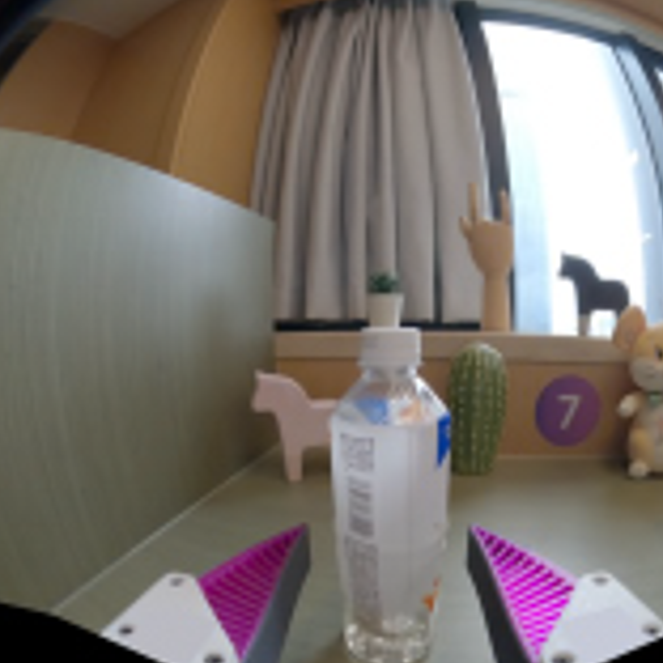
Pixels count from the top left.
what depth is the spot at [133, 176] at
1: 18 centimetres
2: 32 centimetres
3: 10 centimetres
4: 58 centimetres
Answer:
2
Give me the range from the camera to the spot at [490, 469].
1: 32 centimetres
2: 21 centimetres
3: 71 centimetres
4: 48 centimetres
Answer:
4
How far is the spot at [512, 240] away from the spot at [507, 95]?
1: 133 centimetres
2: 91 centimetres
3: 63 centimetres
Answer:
2
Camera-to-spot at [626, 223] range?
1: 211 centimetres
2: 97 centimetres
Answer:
2
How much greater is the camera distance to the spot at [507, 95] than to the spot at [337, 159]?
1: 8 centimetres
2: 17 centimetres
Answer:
2
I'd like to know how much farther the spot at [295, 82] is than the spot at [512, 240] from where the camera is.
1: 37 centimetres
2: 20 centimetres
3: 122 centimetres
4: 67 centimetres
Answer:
1
